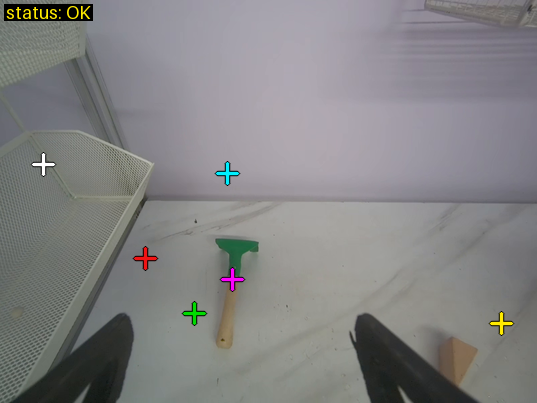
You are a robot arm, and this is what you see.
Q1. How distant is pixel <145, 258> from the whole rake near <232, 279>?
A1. 17.4 cm

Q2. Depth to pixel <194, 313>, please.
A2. 32.8 cm

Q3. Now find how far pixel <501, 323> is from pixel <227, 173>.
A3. 49.1 cm

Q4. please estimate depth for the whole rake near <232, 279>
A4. 33.5 cm

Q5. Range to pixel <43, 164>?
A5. 24.5 cm

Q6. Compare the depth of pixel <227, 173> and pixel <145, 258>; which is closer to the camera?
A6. pixel <145, 258>

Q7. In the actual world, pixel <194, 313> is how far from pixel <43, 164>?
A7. 26.8 cm

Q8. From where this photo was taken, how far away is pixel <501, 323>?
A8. 35.3 cm

